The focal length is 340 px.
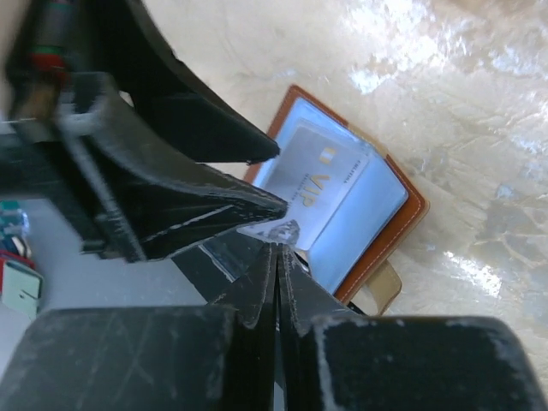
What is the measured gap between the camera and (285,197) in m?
0.228

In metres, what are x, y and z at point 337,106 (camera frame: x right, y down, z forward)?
(0.041, -0.075, 0.241)

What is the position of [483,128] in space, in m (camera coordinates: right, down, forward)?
(0.115, -0.047, 0.190)

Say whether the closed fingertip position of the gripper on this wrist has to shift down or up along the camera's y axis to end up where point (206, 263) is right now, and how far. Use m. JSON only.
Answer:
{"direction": "down", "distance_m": 0.035}

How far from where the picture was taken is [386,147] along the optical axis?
22.4 cm

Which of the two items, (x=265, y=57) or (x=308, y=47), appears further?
(x=265, y=57)

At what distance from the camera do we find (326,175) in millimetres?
223

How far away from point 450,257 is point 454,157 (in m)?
0.061

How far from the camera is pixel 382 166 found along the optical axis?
0.206 metres

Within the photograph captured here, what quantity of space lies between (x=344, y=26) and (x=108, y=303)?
46.9 cm

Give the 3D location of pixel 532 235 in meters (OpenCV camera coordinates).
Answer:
(0.138, 0.013, 0.183)

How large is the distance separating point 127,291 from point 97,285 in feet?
0.286

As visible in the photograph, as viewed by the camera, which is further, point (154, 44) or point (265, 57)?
point (265, 57)

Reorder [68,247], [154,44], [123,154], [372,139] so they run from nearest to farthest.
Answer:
[123,154] < [154,44] < [372,139] < [68,247]

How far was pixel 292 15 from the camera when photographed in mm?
254

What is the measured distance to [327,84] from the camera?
0.244 metres

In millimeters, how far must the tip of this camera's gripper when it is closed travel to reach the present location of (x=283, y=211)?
41

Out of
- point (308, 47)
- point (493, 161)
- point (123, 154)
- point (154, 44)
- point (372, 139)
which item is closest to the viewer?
point (123, 154)

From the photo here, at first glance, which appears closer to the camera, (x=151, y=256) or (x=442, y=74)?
(x=151, y=256)

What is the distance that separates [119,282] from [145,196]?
14.23 inches

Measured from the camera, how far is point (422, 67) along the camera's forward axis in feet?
0.672

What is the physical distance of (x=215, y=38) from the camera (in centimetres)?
30.4

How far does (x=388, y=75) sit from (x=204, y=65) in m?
0.180

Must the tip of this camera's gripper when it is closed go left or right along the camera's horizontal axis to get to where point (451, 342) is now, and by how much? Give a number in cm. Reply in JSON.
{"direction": "right", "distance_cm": 1.8}

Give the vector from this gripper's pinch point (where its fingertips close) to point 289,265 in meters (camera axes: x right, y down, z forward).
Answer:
(0.004, 0.000, -0.036)

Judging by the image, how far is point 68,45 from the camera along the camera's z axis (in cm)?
10.0

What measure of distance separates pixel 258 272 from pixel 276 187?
0.402 ft
